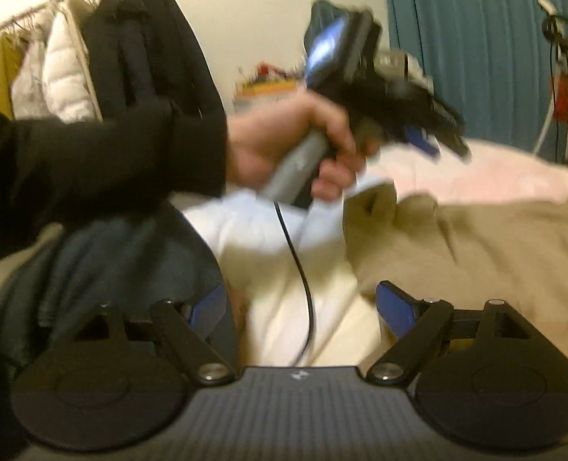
measured depth of the surface at 536,129 (centimeters): 106.3
est. distance the surface at 536,129 to the surface at 194,137 (centimeters): 168.5
depth at the surface at 508,93 (centimeters): 114.6
camera distance the surface at 506,37 minus the surface at 194,137 (centimeters): 76.2
sensor-to-surface at 113,367 distance (centimeters): 5.4
the surface at 495,99 depth (centimeters): 124.3
